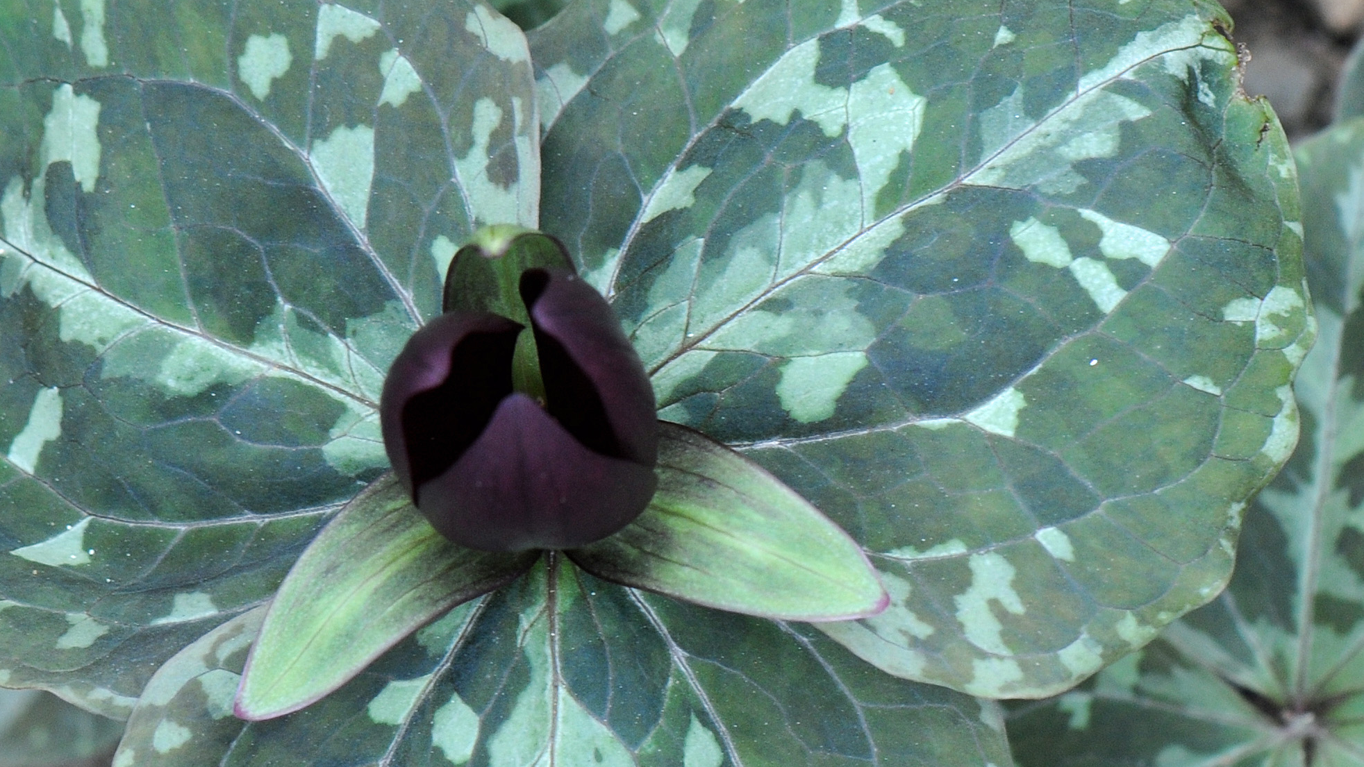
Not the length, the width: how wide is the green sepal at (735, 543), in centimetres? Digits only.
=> 1.4
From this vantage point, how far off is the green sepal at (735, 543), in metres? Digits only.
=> 0.244
